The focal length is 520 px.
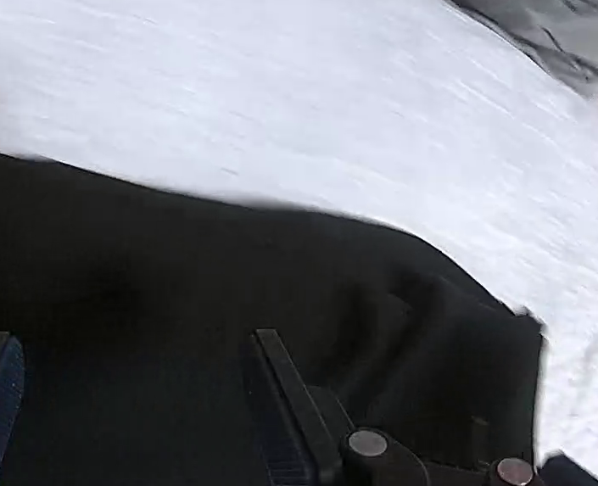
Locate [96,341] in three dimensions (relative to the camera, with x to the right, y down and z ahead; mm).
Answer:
(-70, 36, 172)

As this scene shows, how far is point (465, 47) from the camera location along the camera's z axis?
44.4 cm

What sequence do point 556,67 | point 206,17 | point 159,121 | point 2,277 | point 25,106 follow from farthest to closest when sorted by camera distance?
point 556,67 → point 206,17 → point 159,121 → point 25,106 → point 2,277

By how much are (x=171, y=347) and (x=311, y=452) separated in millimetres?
114

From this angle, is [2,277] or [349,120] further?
[349,120]

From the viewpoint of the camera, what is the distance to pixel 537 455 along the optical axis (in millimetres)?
318

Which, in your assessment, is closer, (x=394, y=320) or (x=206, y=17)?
(x=394, y=320)

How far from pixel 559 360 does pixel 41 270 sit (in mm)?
360

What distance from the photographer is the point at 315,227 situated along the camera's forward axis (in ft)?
0.768

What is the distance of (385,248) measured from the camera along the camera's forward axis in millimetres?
250

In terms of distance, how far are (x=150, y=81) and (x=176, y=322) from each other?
0.445ft

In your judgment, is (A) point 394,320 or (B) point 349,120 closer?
(A) point 394,320

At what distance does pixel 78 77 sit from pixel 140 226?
99 millimetres

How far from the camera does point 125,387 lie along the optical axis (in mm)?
173

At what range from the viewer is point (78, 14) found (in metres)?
0.249

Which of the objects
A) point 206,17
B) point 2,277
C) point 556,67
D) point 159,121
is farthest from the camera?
point 556,67

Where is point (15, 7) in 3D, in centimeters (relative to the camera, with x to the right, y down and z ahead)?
(-14.6, -12.9, 23.1)

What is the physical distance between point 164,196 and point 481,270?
222mm

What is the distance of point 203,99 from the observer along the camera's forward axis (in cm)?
26.7

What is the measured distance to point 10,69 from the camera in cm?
21.6

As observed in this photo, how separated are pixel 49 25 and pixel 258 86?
122mm

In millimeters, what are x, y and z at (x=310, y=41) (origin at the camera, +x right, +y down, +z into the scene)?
(13, -131, 330)

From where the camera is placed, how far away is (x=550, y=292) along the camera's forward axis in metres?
0.376
